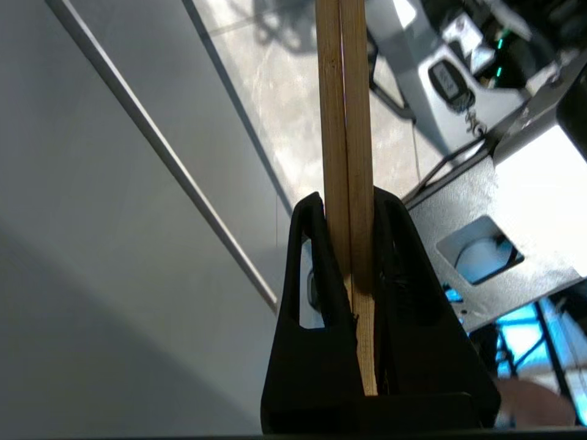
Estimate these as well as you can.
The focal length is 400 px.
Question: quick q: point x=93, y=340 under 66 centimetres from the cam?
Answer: yes

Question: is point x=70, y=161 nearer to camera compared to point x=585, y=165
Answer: no

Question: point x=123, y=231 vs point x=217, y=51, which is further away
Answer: point x=217, y=51

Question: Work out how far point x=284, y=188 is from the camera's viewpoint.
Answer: ~109.5 centimetres

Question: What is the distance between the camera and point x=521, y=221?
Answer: ~30.9 centimetres

